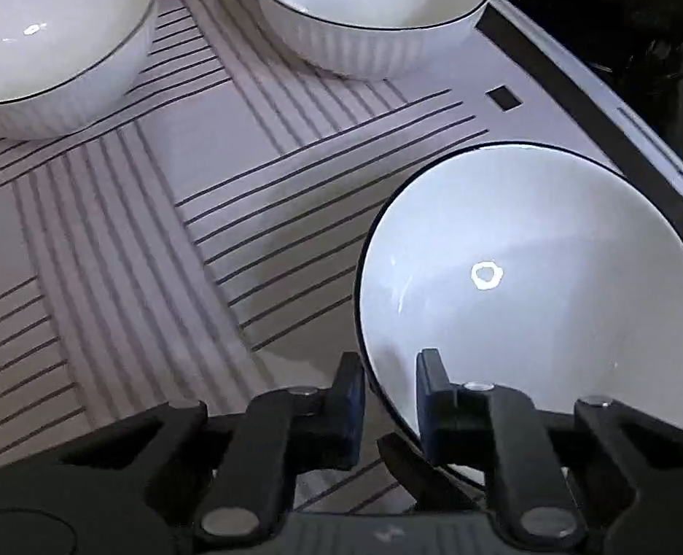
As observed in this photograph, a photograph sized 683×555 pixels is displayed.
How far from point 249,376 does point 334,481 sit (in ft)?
0.169

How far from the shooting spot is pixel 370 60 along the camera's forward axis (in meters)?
0.234

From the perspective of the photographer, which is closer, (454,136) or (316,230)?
(316,230)

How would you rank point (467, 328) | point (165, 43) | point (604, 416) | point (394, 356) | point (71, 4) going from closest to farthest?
point (604, 416)
point (394, 356)
point (467, 328)
point (71, 4)
point (165, 43)

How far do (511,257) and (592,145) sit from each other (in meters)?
0.122

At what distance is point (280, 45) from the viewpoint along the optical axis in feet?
0.936

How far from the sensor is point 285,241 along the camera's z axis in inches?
9.15

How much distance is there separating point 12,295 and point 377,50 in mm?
197

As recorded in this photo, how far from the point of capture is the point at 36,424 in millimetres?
192

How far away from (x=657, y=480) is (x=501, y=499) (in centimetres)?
2.3

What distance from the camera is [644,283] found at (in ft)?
0.564

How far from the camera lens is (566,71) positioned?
0.958 ft

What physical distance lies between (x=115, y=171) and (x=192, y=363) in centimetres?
10.4

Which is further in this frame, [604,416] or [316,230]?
[316,230]

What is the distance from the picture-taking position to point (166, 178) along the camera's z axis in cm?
24.3

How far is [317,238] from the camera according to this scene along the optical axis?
0.234 m

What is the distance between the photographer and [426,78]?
0.281 m

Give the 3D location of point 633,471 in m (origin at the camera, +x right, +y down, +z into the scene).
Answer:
(0.041, 0.029, 0.066)

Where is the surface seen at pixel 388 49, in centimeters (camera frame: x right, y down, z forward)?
(2.0, -10.0, 22.4)

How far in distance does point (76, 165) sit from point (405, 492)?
8.30 inches

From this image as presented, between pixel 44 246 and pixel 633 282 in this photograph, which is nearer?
pixel 633 282

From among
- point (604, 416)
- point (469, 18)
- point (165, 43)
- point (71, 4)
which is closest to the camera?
point (604, 416)

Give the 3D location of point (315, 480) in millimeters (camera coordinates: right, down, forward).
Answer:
(-10, 75, 191)
